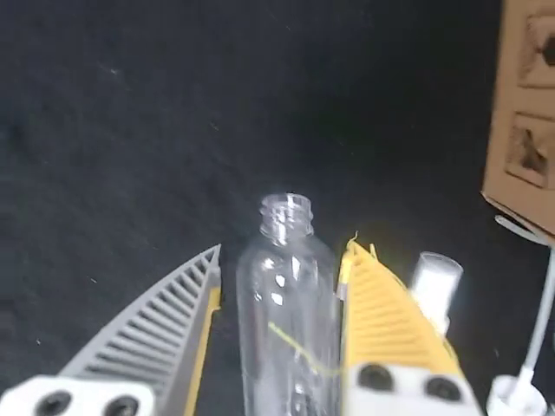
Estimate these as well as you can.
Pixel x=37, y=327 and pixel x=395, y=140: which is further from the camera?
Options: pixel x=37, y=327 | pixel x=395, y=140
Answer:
pixel x=37, y=327
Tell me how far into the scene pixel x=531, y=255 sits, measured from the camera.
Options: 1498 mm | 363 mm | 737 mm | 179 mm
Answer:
179 mm
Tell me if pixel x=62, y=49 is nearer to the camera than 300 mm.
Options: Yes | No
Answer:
Yes
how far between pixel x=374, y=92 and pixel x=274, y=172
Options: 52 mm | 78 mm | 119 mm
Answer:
52 mm
